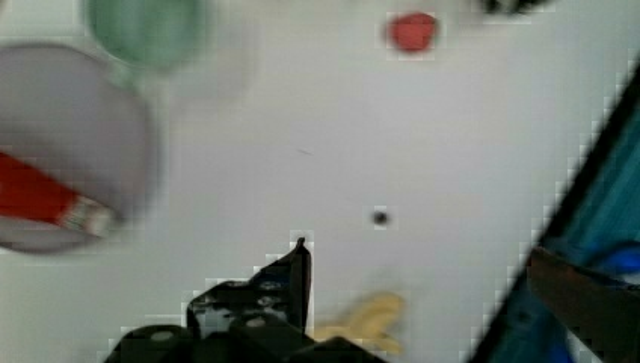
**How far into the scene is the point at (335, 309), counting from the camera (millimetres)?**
533 mm

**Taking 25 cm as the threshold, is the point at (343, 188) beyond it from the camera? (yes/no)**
yes

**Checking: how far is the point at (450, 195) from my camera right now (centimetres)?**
53.9 cm

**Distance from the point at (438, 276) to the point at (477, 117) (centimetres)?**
19.0 cm

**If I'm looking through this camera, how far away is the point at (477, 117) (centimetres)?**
54.7 cm

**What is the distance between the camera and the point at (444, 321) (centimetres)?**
52.7 cm

